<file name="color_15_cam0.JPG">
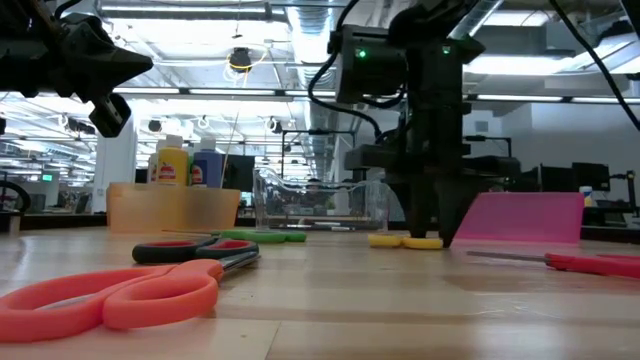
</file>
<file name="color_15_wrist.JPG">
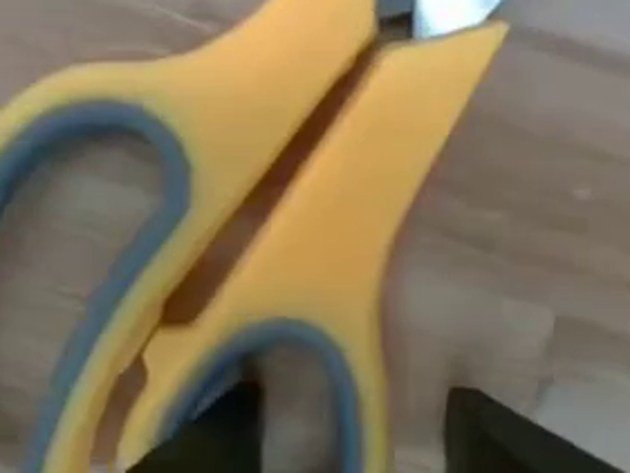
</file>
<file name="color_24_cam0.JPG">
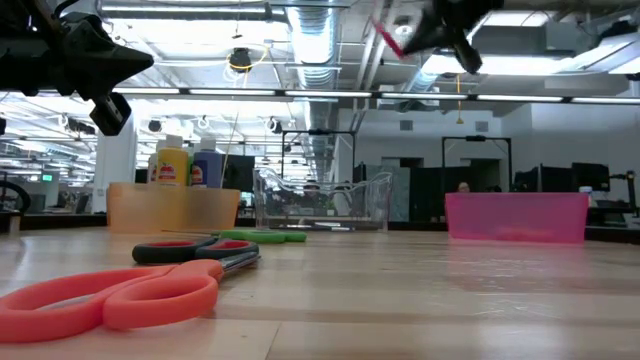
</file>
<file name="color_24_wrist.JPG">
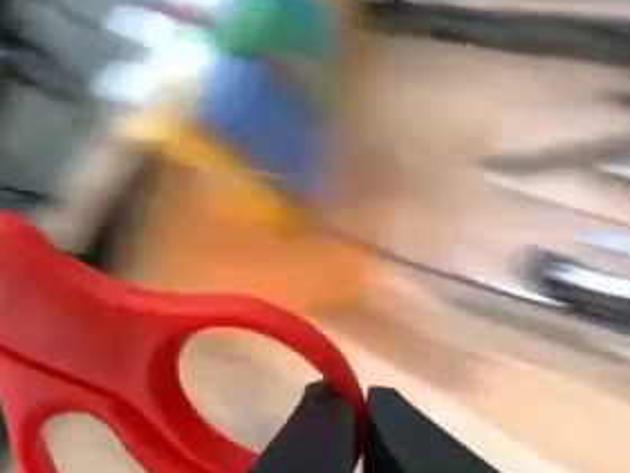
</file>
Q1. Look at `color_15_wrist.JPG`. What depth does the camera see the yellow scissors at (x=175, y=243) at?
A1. approximately 7.9 centimeters

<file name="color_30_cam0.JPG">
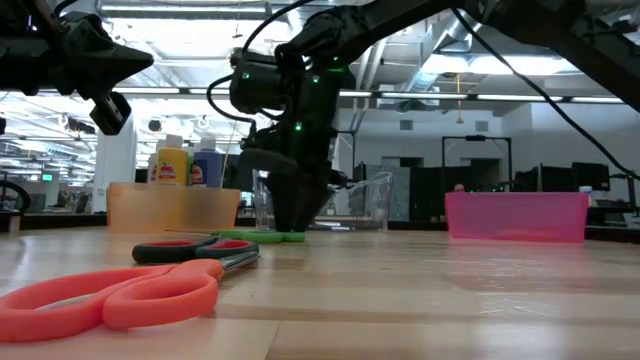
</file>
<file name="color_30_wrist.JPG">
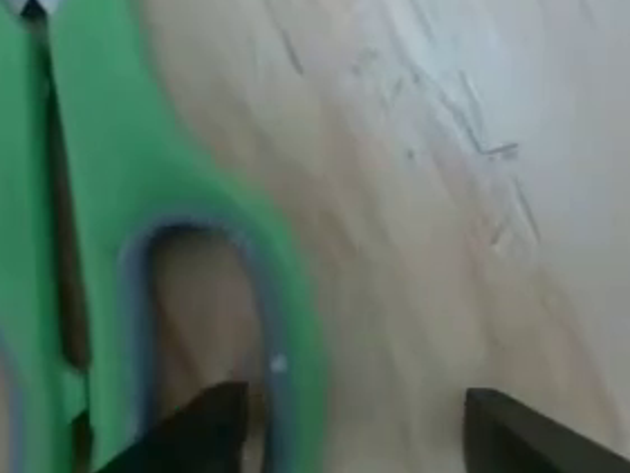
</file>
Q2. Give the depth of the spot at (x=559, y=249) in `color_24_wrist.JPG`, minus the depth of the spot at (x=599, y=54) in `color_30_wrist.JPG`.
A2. 32.0 centimeters

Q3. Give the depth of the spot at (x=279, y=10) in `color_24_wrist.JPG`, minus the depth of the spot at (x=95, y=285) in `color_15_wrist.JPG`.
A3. 41.5 centimeters

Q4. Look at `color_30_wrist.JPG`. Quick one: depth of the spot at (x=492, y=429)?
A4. approximately 9.0 centimeters

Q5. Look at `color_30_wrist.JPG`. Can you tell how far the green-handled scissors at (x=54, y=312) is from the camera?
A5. approximately 10.1 centimeters

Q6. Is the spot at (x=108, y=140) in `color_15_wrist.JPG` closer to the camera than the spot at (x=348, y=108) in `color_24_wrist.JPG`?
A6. yes

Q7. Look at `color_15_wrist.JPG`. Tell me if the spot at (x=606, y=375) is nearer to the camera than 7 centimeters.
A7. no

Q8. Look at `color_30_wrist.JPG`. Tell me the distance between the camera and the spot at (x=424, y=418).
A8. approximately 10.7 centimeters

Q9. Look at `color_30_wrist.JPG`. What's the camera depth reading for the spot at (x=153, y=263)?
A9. approximately 10.4 centimeters

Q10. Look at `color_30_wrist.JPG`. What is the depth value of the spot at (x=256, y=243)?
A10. approximately 10.0 centimeters

